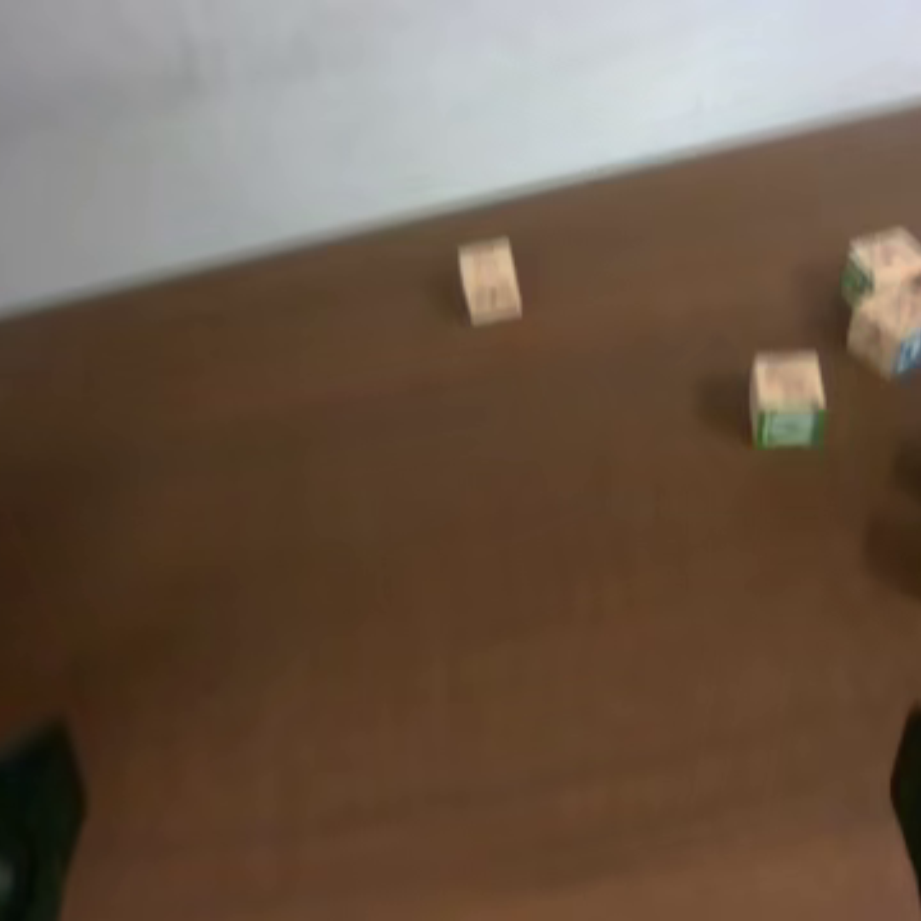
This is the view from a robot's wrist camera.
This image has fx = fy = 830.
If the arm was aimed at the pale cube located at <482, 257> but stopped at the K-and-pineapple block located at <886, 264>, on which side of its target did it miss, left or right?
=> right
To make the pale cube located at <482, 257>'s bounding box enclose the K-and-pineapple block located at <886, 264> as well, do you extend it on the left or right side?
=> right
